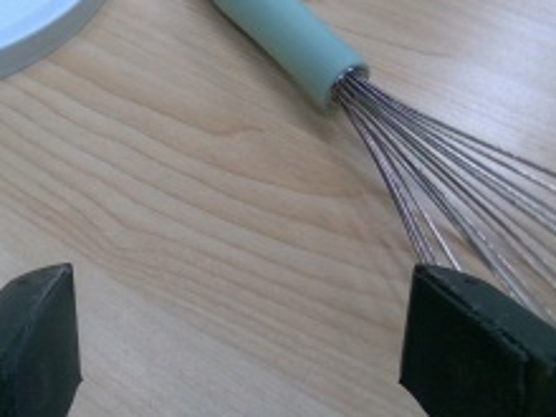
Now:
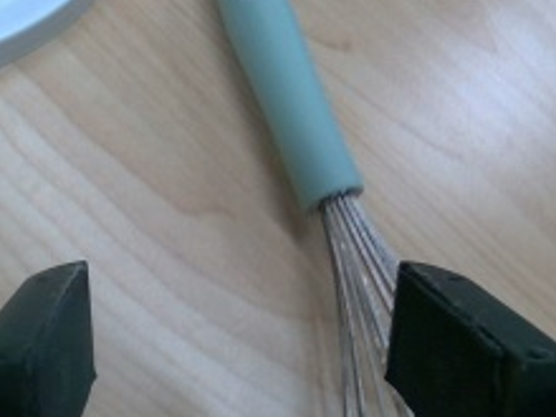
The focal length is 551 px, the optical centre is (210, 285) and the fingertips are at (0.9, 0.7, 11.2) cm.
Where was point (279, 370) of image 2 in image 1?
[343, 239]
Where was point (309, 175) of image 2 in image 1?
[312, 68]
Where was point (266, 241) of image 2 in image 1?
[297, 143]
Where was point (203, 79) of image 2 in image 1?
[205, 41]
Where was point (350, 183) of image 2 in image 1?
[353, 62]
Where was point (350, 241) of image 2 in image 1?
[376, 118]
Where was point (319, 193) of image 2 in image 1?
[327, 80]
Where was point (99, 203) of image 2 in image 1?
[140, 140]
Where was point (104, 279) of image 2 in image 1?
[157, 193]
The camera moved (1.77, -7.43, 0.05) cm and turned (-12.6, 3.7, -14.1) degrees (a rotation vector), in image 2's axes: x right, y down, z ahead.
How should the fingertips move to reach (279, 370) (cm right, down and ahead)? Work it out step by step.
In image 1: (343, 239)
Lens distortion: small
With the camera's turn undone = (343, 239) rotated by (12.6, -3.7, 14.1) degrees = (333, 146)
Disparity in y = 146 - 370 = -224 px
Pixels from centre = 146 - 285 = -139 px
Depth = (focal length * move down - pixels from centre * move ahead) / disparity = (551 * (-7.43) - (-139) * 0.05) / (-224) = (-4093.93 - (-6.95)) / (-224) = -4086.98 / (-224) = 18.2 cm
Right of the camera = (x - centre x) * depth / focal length = (279 - 210) * 18.2 / 551 = 2.3 cm
Down from the camera = (y - centre y) * depth / focal length = (370 - 285) * 18.2 / 551 = 2.8 cm
From the fingertips = (right, down, depth) - fingertips = (2.3, 2.8, 18.2) - (0.9, 0.7, 11.2) = (1.4, 2.1, 7.0) cm
Between the fingers? no
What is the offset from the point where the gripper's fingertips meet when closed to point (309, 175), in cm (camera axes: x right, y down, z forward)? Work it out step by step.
In image 1: (312, 68)
Lens distortion: small
With the camera's turn undone = (312, 68) rotated by (12.6, -3.7, 14.1) degrees = (356, -50)
Disparity in y = -50 - 175 = -225 px
Pixels from centre = -50 - 285 = -335 px
Depth = (focal length * move down - pixels from centre * move ahead) / disparity = (551 * (-7.43) - (-335) * 0.05) / (-225) = (-4093.93 - (-16.75)) / (-225) = -4077.18 / (-225) = 18.1 cm
Right of the camera = (x - centre x) * depth / focal length = (309 - 210) * 18.1 / 551 = 3.3 cm
Down from the camera = (y - centre y) * depth / focal length = (175 - 285) * 18.1 / 551 = -3.6 cm
From the fingertips = (right, down, depth) - fingertips = (3.3, -3.6, 18.1) - (0.9, 0.7, 11.2) = (2.4, -4.3, 6.9) cm
Between the fingers? no
